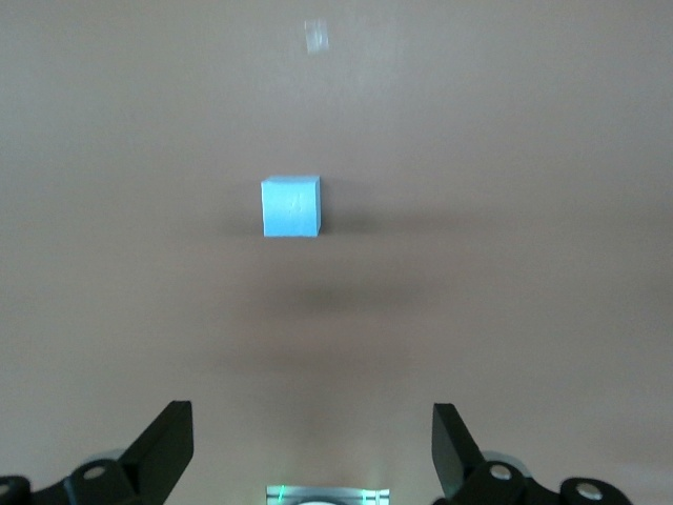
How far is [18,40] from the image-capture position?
1.482 ft

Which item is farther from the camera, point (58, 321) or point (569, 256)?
point (58, 321)

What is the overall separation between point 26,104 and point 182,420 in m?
0.512

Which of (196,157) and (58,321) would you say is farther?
(58,321)

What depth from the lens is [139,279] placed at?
538 millimetres

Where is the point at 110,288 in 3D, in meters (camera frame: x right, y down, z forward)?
(-0.307, 0.043, 0.543)

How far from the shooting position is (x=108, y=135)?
0.481 meters

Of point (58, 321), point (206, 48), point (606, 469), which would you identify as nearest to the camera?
point (206, 48)

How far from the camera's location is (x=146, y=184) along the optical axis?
49.8 centimetres

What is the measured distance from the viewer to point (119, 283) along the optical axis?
540 millimetres

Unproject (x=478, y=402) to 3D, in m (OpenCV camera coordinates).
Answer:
(0.199, 0.208, 0.580)

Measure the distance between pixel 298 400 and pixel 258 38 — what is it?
0.471 m

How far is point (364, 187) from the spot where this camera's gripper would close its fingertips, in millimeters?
361

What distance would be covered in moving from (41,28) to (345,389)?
0.571 metres

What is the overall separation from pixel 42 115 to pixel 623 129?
0.674 m

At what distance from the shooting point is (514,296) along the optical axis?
0.528m

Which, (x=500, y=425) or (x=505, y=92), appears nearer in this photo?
(x=505, y=92)

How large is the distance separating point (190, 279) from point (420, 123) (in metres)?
0.348

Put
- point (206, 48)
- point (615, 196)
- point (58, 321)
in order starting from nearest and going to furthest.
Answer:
point (206, 48)
point (615, 196)
point (58, 321)

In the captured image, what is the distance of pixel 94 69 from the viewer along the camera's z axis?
0.459 metres

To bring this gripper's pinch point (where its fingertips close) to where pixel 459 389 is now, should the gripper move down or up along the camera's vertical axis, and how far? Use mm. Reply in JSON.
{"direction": "down", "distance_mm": 125}

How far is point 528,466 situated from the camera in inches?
24.10

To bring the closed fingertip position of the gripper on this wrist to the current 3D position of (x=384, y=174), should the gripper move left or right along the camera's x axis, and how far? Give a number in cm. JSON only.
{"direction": "right", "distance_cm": 6.3}

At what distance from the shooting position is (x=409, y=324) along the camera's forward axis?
0.545m

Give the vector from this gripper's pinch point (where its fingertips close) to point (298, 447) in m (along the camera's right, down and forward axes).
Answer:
(-0.053, 0.227, 0.452)

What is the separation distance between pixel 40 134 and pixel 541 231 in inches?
24.32

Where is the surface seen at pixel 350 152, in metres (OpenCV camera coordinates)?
(0.013, -0.123, 0.479)
